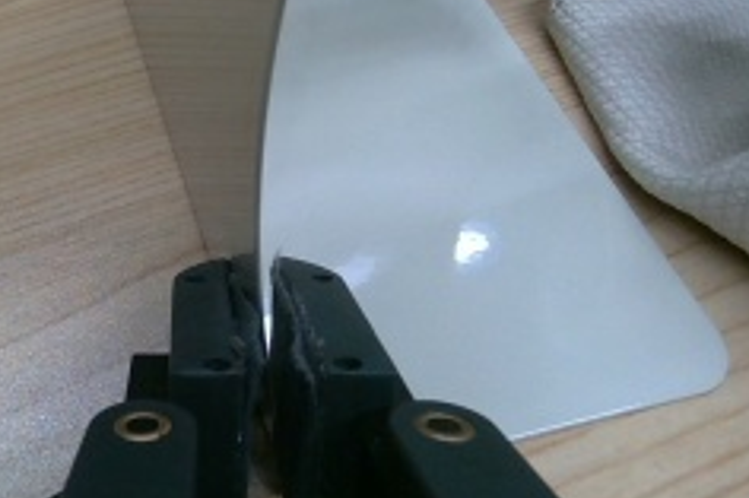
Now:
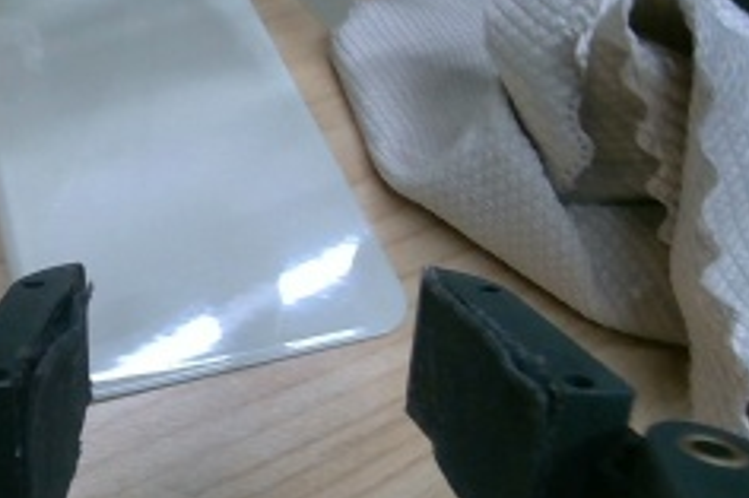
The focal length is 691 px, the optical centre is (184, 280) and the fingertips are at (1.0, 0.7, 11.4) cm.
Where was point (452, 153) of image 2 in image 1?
out of view
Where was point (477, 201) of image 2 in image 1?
out of view
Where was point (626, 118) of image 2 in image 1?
out of view
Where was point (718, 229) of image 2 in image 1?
out of view
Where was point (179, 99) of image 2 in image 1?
[382, 78]
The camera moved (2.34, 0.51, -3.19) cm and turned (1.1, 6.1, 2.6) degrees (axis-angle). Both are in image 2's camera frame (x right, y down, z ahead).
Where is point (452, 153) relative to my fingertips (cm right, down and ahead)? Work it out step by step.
Match in image 1: out of view, so can't triangulate
Depth by eye ≈ 17.2 cm
Right of the camera = (x − centre x) × depth / focal length = (452 − 184) × 17.2 / 691 = 6.7 cm
Down from the camera = (y − centre y) × depth / focal length = (153 − 280) × 17.2 / 691 = -3.2 cm
From the fingertips = (right, down, depth) − fingertips = (6.7, -3.2, 17.2) − (1.0, 0.7, 11.4) = (5.7, -3.9, 5.8) cm
Between the fingers? no
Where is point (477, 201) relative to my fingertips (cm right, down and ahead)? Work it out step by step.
Match in image 1: out of view, so can't triangulate
Depth by eye ≈ 16.5 cm
Right of the camera = (x − centre x) × depth / focal length = (477 − 184) × 16.5 / 691 = 7.0 cm
Down from the camera = (y − centre y) × depth / focal length = (201 − 280) × 16.5 / 691 = -1.9 cm
From the fingertips = (right, down, depth) − fingertips = (7.0, -1.9, 16.5) − (1.0, 0.7, 11.4) = (6.0, -2.6, 5.1) cm
Between the fingers? no
